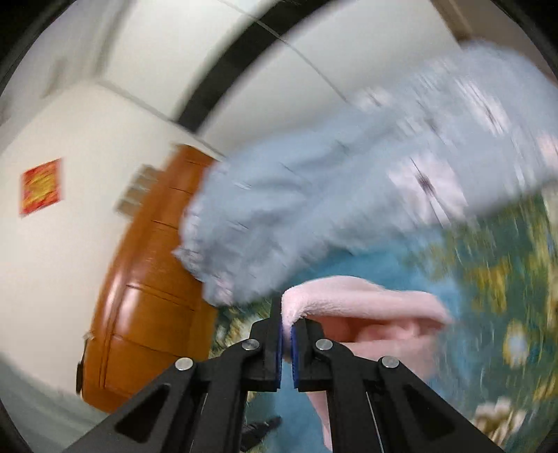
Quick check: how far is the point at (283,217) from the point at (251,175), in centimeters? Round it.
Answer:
Approximately 29 centimeters.
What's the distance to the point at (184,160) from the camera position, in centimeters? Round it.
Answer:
Roughly 136 centimeters from the viewpoint.
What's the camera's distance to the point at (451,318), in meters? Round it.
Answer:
Roughly 0.34 meters.
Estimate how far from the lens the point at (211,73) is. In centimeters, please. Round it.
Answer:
That's 111 centimeters.
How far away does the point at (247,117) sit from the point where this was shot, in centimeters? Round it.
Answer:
Maybe 137 centimeters.
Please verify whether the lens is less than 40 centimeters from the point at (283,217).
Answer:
no
